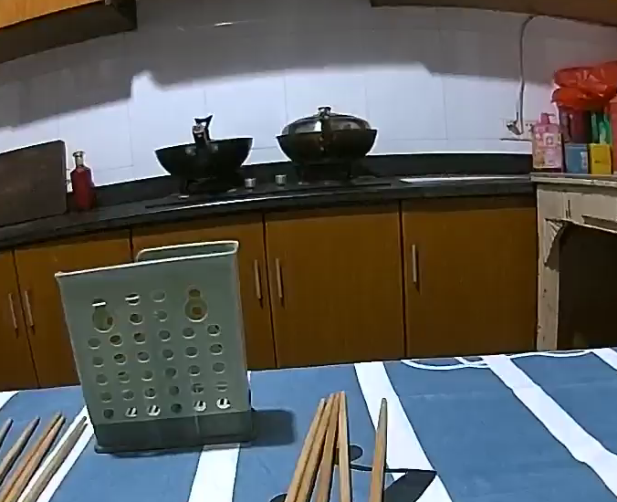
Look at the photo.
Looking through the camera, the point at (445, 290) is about 62.9 inches away.
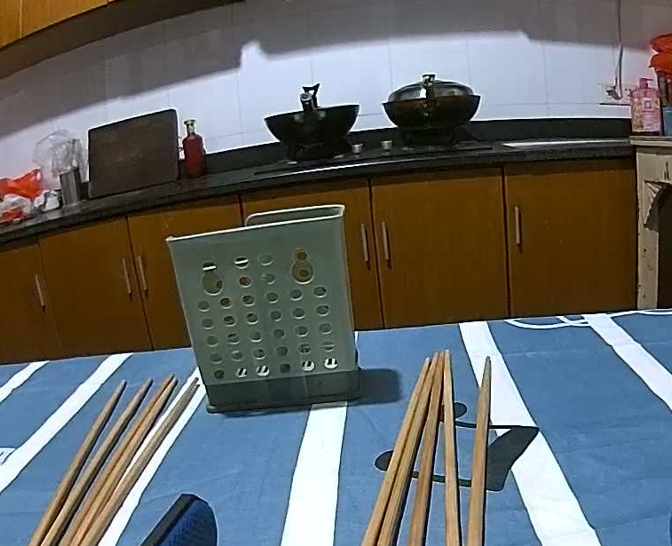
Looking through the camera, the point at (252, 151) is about 82.8 inches away.
